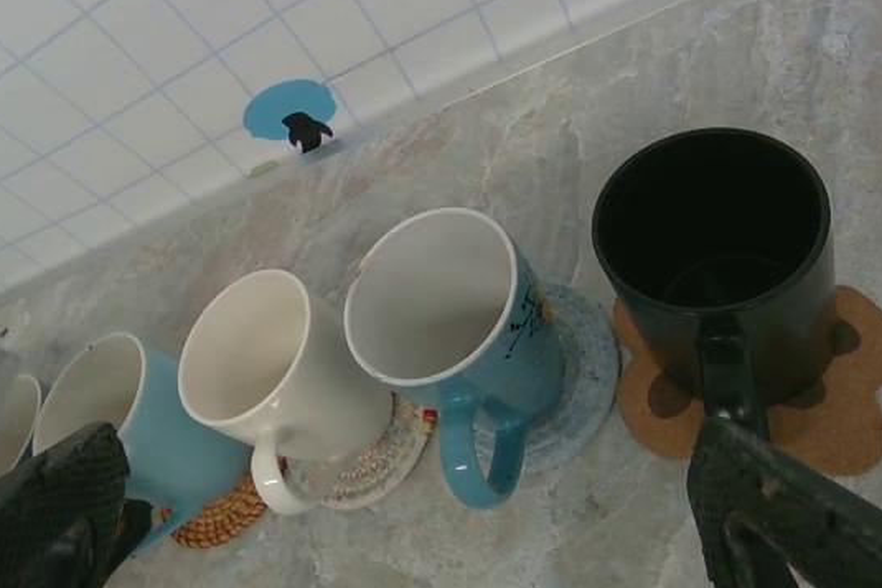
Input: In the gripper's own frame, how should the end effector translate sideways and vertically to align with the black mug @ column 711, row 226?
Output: Right: 14.0 cm; down: 5.8 cm
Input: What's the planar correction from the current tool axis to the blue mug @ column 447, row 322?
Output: Right: 2.3 cm; down: 12.1 cm
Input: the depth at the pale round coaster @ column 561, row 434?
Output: 31.4 cm
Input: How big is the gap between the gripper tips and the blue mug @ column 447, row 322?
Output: 24.1 cm
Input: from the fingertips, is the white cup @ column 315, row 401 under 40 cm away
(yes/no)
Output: Yes
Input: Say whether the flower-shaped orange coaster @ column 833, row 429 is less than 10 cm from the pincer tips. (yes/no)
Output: No
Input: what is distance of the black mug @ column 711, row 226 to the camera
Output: 29.2 cm
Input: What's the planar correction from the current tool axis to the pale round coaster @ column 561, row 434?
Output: Right: 7.8 cm; down: 15.9 cm
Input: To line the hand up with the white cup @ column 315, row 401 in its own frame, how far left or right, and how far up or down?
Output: Left: 4.1 cm; down: 13.5 cm
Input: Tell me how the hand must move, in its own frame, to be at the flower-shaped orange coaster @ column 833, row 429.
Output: Right: 17.5 cm; down: 11.7 cm; forward: 12.8 cm
